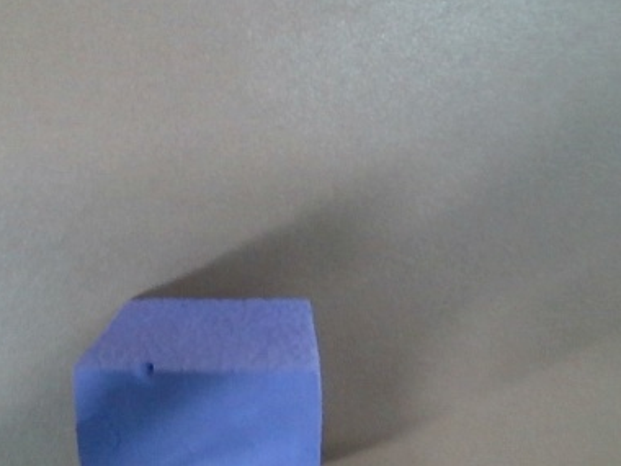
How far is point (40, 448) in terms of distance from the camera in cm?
20.4

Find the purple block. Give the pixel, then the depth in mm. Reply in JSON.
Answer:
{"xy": [201, 447], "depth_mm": 146}

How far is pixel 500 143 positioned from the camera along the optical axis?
0.639ft

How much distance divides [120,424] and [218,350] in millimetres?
29

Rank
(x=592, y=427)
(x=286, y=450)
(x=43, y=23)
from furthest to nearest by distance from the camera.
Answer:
(x=592, y=427) → (x=43, y=23) → (x=286, y=450)

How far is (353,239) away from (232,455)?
3.08 inches

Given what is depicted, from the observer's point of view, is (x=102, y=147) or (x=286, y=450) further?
(x=102, y=147)

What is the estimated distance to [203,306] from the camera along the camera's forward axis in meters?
0.19

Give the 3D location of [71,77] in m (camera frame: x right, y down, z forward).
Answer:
(-0.072, -0.047, 0.186)

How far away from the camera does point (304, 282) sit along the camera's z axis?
0.20 meters

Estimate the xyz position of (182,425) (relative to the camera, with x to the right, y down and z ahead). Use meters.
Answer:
(-0.030, 0.045, 0.144)

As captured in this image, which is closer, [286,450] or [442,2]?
[286,450]

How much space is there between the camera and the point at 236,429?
0.14m

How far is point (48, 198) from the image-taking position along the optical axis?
191mm

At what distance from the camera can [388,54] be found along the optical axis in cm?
19.0

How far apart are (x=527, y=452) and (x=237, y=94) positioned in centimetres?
14.7

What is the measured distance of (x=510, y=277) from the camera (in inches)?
7.92

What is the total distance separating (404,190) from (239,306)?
0.200ft
